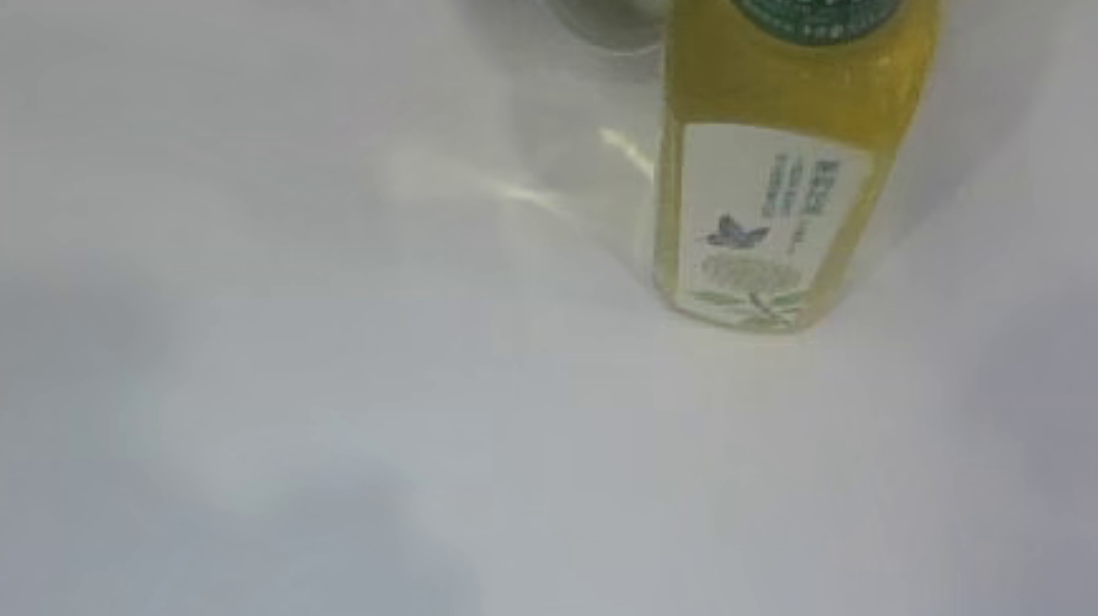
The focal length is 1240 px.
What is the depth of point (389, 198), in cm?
40.7
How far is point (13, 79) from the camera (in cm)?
41.3
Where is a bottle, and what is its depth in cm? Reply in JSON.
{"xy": [801, 36], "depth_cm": 24.9}
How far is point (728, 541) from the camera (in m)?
0.385
